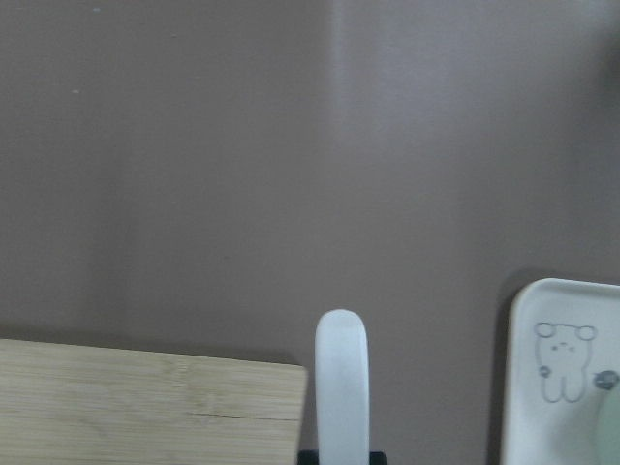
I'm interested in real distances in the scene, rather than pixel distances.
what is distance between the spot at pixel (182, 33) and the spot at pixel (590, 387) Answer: Around 426mm.
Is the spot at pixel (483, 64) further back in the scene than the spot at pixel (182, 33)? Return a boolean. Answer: true
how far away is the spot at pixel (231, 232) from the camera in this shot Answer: I'd estimate 319mm.
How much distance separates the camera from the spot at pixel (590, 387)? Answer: Close to 370mm.
